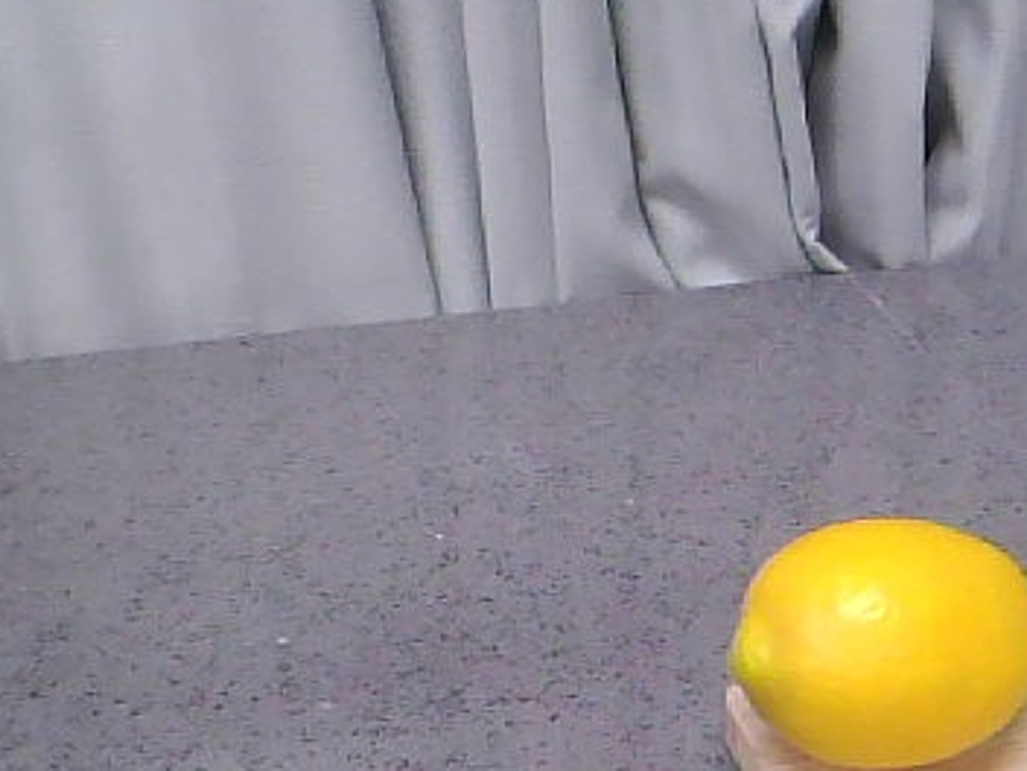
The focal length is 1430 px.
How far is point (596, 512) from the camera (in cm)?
53.4
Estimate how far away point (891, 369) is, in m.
0.634
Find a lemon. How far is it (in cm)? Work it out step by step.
Position in the image: (891, 643)
Opposite edges: (889, 518), (889, 769)
Span in pixels = 769 - 518 = 251 px
Actual span: about 6.3 cm
Depth = focal length * actual span / span in pixels = 1430 * 6.3 / 251 = 35.9 cm
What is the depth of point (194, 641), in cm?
46.8
